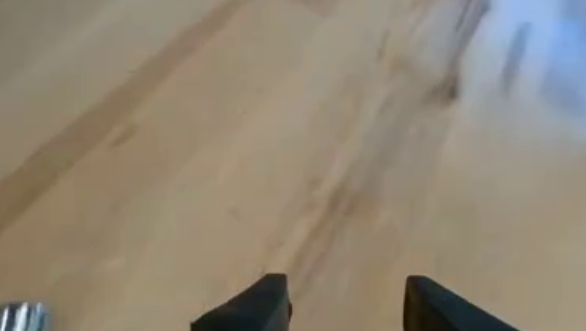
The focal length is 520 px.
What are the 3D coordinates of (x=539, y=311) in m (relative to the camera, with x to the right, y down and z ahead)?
(0.106, 0.062, 0.217)

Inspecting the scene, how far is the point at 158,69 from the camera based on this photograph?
0.248 metres

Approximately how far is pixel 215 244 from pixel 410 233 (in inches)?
3.40

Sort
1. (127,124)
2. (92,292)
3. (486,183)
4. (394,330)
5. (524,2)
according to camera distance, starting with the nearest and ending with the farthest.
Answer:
(92,292) < (394,330) < (127,124) < (486,183) < (524,2)

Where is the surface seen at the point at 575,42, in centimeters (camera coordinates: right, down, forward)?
(19.7, -8.5, 36.9)

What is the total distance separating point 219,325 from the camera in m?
0.077

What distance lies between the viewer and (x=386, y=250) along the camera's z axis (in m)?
0.216

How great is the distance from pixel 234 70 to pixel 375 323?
0.141 metres

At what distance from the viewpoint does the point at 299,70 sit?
274 millimetres

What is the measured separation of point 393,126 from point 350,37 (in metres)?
0.068

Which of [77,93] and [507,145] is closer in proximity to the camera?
[77,93]

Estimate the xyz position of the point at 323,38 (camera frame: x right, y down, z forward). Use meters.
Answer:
(0.017, -0.070, 0.296)

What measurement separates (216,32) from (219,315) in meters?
0.219

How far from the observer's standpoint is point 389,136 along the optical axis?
26.1 cm

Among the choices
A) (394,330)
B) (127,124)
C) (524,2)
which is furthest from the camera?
(524,2)

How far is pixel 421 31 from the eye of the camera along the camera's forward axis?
0.328 m

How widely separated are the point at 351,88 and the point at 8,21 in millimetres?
169

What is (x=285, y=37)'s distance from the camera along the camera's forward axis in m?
0.288

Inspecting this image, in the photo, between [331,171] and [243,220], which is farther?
[331,171]

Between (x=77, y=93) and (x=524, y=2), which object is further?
(x=524, y=2)

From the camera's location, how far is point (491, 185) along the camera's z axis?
0.257m

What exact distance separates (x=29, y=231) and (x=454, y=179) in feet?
0.621

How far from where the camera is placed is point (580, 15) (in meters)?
0.398
